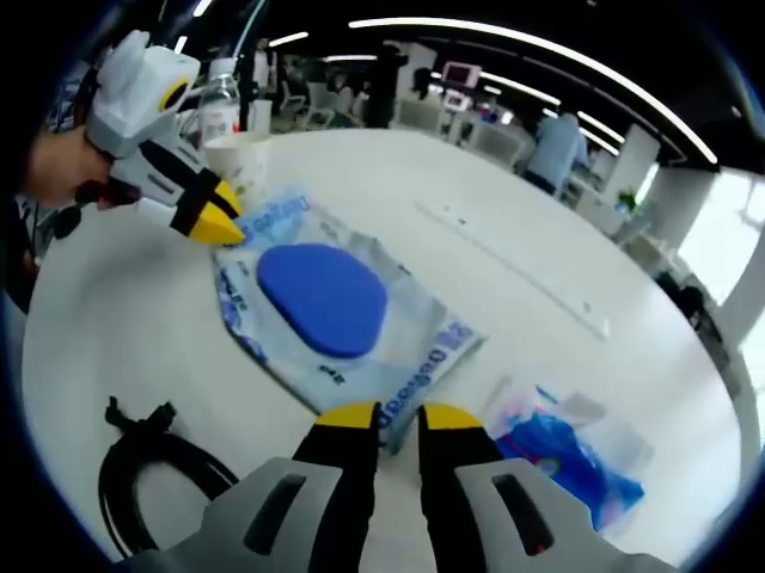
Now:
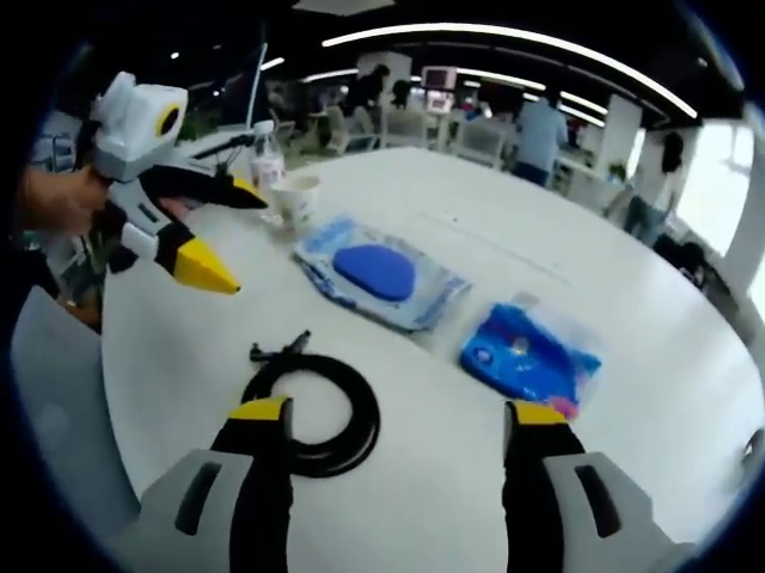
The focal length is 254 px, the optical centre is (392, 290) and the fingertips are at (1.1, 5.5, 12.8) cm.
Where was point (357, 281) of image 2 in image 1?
[284, 310]
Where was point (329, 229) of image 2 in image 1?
[268, 212]
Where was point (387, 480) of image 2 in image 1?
out of view
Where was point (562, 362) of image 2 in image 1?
[595, 490]
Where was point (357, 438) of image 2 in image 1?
out of view
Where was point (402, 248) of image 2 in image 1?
[373, 258]
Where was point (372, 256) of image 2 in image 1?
[321, 265]
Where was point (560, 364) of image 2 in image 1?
[590, 492]
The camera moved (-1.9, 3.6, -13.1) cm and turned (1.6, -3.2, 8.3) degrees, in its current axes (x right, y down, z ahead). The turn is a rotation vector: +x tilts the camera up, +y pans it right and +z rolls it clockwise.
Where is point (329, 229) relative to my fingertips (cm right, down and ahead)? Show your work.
In image 1: (268, 212)
Lens distortion: too large to triangulate
Estimated depth ≈ 33.5 cm
Right of the camera ≈ -8.8 cm
Down from the camera ≈ -8.3 cm
From the fingertips = (right, down, depth) - fingertips = (-8.8, -8.3, 33.5) - (1.1, 5.5, 12.8) = (-9.9, -13.8, 20.7) cm
Between the fingers? no
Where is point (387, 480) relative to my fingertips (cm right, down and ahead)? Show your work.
In image 1: out of view, so can't triangulate
Estimated depth ≈ 14.2 cm
Right of the camera ≈ -0.4 cm
Down from the camera ≈ 13.5 cm
From the fingertips = (right, down, depth) - fingertips = (-0.4, 13.5, 14.2) - (1.1, 5.5, 12.8) = (-1.5, 8.0, 1.4) cm
Between the fingers? no
